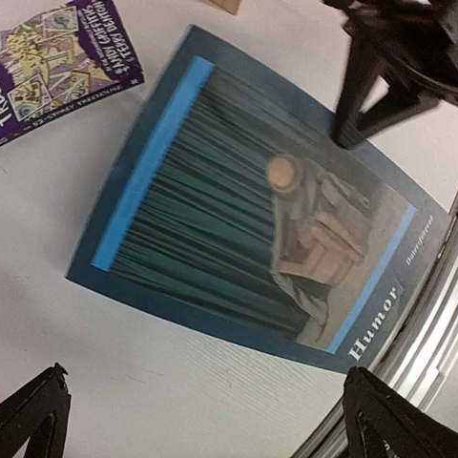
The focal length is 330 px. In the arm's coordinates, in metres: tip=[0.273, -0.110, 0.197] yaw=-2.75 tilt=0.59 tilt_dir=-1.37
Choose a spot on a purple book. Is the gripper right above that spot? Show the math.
Purple book: pixel (68, 57)
Going straight down, the gripper lands at: (188, 325)
Error right in the image ≈ -0.123 m
Error up in the image ≈ 0.241 m
Image right, in the arm's axes = (cos(yaw), sin(yaw)) = (cos(-2.75), sin(-2.75)) = (-0.924, -0.382)
Image up, in the arm's axes = (-sin(yaw), cos(yaw)) = (0.382, -0.924)
Move = error right × image right + error up × image up = -0.123 × (-0.924, -0.382) + 0.241 × (0.382, -0.924) = (0.206, -0.176) m
New position = tip + move = (0.273, -0.110) + (0.206, -0.176) = (0.479, -0.286) m
Distance to move = √(0.206² + (-0.176)²) = 0.271 m
Lined up (within 0.02 m)? 0.271 ≥ 0.02, so no
